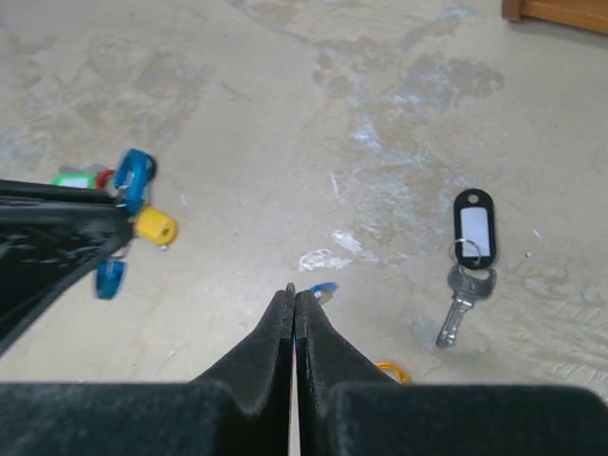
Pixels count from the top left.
State which way the black plastic key tag must move sideways for it to be horizontally centred in the photo.
(A) left
(B) right
A

Tell me whether the metal key needs to go down or up in the image to reach the black plastic key tag.
(A) up
(B) down
A

Can you confirm whether the black plastic key tag is wider than 1 cm?
(A) Yes
(B) No
A

